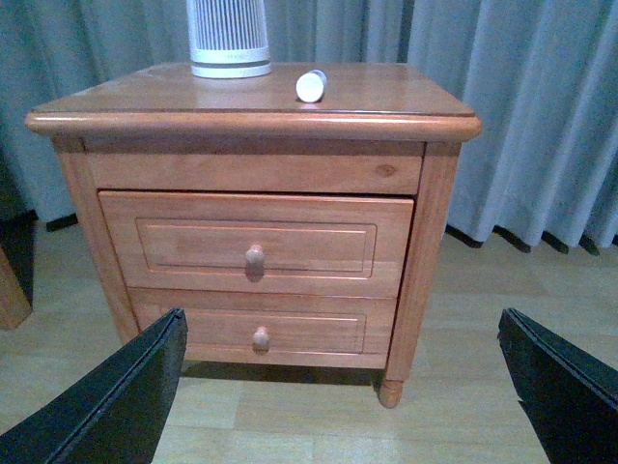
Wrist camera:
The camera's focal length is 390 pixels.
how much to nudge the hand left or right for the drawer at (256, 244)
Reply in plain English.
75 millimetres left.
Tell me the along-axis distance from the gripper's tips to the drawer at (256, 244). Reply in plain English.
333 millimetres more.
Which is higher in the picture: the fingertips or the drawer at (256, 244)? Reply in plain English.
In the picture, the drawer at (256, 244) appears higher than the fingertips.
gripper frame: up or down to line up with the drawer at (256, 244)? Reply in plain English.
Move down.
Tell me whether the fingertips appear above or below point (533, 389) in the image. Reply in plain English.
In the image, the fingertips are above point (533, 389).
